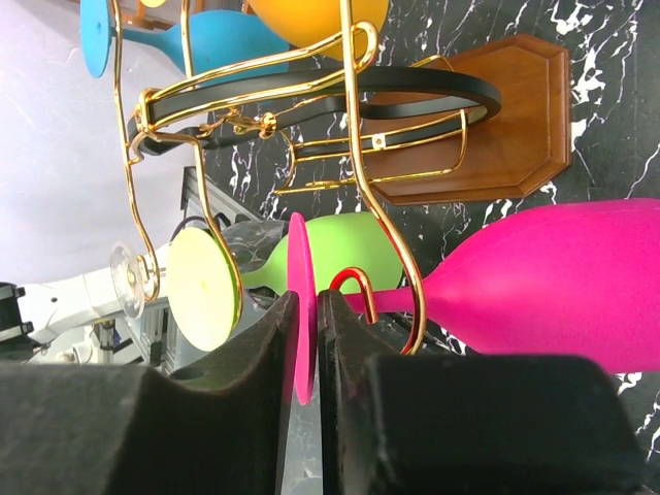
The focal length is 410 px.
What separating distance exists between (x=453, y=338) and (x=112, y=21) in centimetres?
41.5

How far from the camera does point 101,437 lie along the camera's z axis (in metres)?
0.030

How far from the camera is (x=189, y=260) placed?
0.820ft

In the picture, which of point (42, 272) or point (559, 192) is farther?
point (42, 272)

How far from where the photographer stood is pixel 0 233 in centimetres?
67.7

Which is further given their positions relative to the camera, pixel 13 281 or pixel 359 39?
pixel 13 281

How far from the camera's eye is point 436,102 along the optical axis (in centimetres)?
27.2

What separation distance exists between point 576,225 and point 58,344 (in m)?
1.578

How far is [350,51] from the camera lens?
14.9cm

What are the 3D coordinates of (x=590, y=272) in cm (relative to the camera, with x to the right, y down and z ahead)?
(10.0, 0.8, 15.4)

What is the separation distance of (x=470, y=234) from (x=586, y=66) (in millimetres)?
167

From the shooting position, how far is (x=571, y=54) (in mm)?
319

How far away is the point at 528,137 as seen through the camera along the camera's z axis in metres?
0.338

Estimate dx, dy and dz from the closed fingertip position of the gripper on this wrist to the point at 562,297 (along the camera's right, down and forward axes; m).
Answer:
(0.096, 0.001, 0.003)

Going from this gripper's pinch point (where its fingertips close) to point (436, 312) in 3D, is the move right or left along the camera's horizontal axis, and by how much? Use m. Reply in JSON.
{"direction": "right", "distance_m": 0.052}

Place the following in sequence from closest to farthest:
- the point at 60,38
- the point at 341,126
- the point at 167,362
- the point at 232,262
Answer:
the point at 232,262
the point at 341,126
the point at 60,38
the point at 167,362

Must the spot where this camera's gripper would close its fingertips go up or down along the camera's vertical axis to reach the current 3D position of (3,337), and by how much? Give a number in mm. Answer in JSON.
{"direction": "down", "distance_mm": 83}

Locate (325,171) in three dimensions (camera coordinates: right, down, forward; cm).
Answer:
(-0.7, -10.6, 54.2)

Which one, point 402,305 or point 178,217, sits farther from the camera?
point 178,217

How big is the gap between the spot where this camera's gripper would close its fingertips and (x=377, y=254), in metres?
0.184

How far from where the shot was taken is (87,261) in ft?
2.609

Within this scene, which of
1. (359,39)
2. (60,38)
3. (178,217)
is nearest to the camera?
(359,39)

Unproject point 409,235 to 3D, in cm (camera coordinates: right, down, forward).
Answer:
(8.9, -1.8, 45.6)

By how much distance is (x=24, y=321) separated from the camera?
18.79 inches

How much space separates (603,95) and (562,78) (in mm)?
33

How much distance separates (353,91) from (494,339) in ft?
0.363
